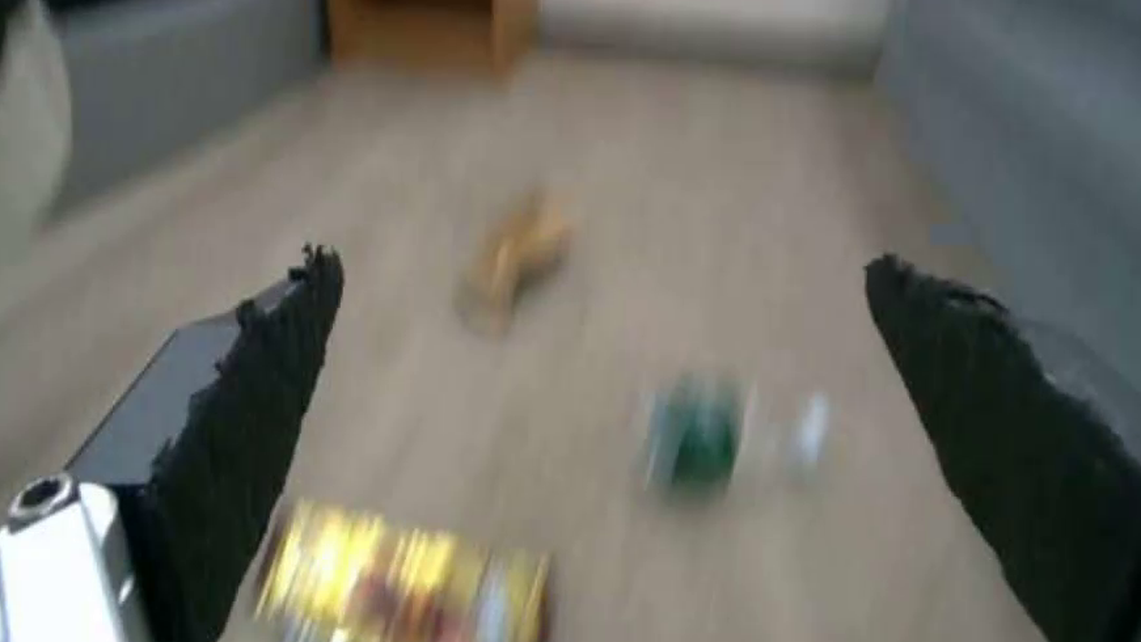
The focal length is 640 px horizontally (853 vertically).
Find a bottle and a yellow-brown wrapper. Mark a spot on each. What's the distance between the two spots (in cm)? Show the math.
Bottle: pixel (701, 434), depth ≈ 51.2 cm
Yellow-brown wrapper: pixel (402, 607), depth ≈ 45.1 cm
Difference in the image plane ≈ 24.0 cm
Depth difference = 51.2 − 45.1 = 6.1 cm
Distance = √(difference in the image plane² + depth difference²) = √(24.0² + 6.1²) = 24.8 cm
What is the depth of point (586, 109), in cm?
128.3
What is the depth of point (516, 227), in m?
0.80
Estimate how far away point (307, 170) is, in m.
1.03
